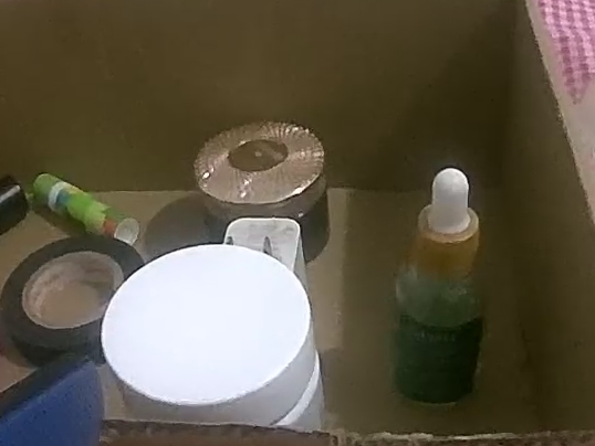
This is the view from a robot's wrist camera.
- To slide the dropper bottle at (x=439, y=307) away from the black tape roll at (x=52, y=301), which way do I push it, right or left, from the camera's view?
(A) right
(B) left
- A
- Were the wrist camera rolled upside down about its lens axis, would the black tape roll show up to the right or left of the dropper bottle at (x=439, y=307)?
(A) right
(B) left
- A
